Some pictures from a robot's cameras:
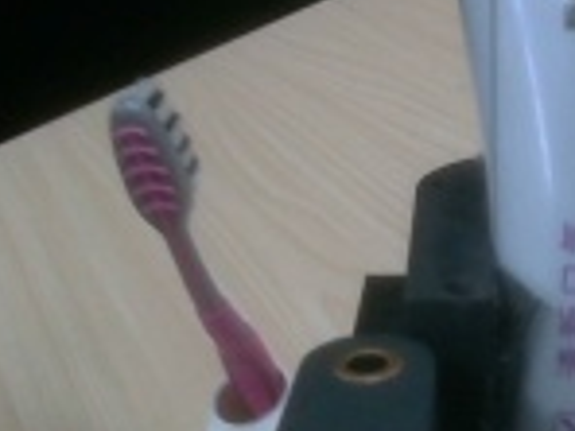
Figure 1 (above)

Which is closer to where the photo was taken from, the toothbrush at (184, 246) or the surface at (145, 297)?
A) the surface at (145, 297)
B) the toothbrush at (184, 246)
B)
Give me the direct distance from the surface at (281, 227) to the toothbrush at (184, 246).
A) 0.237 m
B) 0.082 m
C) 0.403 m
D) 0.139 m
A)
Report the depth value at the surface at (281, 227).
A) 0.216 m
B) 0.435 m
B)
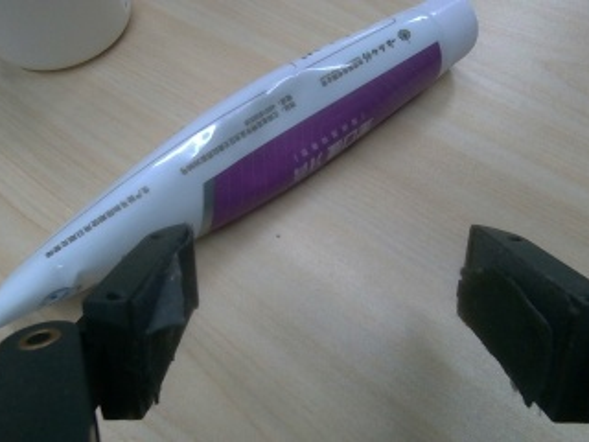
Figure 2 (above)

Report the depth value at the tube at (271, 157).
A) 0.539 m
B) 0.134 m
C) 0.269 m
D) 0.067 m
B)
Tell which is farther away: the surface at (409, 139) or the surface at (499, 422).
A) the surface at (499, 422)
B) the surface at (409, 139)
B)
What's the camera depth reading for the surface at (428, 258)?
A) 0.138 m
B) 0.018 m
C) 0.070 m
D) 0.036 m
A)
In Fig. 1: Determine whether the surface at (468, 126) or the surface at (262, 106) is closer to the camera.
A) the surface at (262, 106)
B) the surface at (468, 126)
B)
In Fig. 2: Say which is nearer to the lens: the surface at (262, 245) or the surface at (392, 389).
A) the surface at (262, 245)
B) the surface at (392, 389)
B)
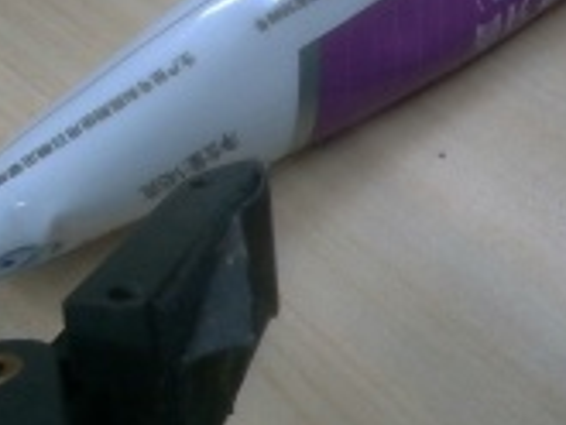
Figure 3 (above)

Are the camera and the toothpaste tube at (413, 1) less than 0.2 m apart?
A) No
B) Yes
B)
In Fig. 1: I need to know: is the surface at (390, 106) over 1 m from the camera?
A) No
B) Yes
A)
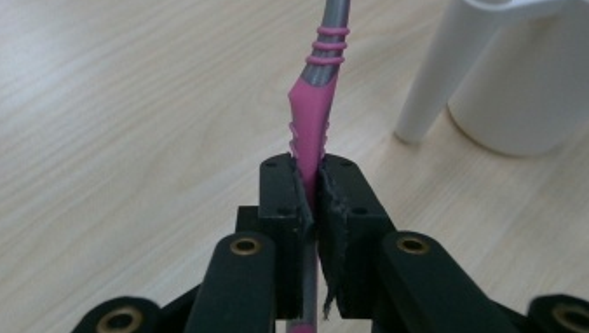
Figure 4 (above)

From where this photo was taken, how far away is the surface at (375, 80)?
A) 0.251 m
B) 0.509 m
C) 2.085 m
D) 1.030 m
A)
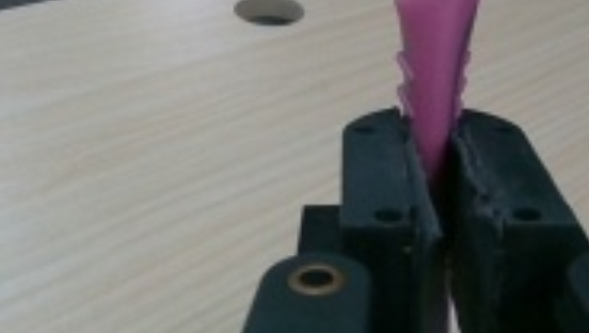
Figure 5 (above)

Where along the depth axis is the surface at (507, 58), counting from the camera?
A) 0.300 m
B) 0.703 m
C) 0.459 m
C)
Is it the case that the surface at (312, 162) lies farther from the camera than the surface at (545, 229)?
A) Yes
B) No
A)
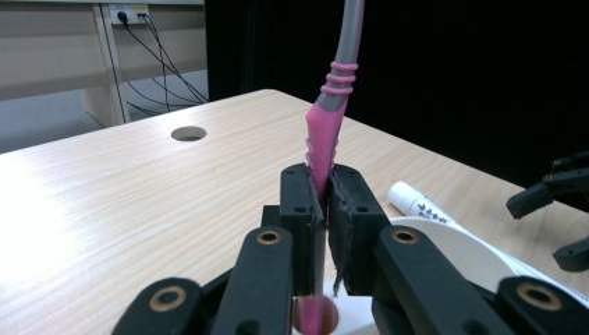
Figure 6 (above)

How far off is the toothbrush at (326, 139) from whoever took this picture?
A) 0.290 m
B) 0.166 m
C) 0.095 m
C)
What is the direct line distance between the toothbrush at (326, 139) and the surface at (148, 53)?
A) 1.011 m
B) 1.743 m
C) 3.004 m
B)
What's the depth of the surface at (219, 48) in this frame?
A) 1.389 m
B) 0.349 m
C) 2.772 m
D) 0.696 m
A)
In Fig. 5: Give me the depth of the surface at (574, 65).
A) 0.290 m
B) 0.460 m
B)
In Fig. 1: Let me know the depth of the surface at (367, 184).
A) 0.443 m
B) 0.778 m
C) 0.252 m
A)
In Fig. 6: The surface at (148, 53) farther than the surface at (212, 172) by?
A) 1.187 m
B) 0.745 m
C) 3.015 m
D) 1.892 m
A)
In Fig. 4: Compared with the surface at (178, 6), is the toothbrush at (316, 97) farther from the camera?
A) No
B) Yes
A)
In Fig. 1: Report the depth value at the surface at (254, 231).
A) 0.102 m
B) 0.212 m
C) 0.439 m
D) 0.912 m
C)
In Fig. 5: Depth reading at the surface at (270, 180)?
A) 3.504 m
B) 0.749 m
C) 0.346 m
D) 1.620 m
C)
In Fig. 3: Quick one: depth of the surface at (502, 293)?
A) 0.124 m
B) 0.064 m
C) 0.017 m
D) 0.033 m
A)
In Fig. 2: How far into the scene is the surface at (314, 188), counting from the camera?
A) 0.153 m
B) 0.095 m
A)
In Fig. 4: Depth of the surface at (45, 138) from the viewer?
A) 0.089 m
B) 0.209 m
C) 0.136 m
B)
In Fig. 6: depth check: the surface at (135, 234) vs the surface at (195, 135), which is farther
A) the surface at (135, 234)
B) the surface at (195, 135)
B)
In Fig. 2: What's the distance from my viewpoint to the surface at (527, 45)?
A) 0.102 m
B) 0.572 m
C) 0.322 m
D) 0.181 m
D)
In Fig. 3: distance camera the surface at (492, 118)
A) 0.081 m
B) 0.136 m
B)
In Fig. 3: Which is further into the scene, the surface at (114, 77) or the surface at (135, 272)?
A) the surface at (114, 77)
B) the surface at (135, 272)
A)
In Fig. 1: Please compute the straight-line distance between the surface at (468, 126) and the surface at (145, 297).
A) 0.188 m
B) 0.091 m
A)
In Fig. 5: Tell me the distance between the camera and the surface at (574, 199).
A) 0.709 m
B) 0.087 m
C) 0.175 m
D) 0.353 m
D)
